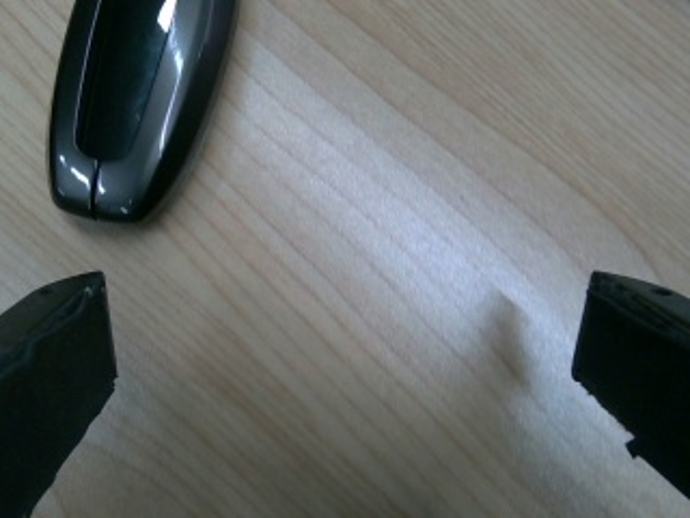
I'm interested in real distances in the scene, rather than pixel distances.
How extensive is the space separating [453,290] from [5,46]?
0.467 ft

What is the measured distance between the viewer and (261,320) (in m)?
0.115

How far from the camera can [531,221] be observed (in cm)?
12.2

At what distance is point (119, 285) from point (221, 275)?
2.6 cm

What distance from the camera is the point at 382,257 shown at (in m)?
0.119

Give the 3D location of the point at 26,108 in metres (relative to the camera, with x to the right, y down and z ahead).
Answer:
(-0.089, -0.042, 0.123)

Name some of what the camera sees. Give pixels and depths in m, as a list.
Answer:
- key fob (136, 102): 0.107 m

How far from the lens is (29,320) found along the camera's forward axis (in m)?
0.064

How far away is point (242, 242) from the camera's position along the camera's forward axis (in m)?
0.118

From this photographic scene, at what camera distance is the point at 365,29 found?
0.130 meters

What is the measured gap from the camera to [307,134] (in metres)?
0.124

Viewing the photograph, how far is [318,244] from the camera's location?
11.9 cm

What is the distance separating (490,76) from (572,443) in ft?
0.308

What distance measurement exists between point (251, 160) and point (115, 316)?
0.053m

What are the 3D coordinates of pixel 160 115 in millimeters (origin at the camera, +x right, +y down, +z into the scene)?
(-43, -34, 107)

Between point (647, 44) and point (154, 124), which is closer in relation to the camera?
point (154, 124)
